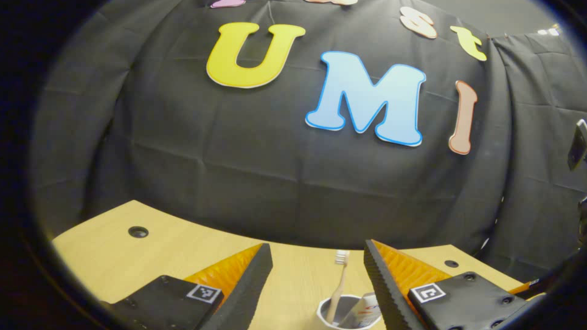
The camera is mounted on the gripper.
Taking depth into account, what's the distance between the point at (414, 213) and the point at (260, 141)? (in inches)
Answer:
approximately 25.1 inches
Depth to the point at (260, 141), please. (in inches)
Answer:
approximately 24.6 inches
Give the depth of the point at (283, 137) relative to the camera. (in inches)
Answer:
approximately 24.6 inches
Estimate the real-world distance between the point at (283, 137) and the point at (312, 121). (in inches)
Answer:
approximately 4.4 inches
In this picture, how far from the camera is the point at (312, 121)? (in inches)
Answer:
approximately 24.5 inches
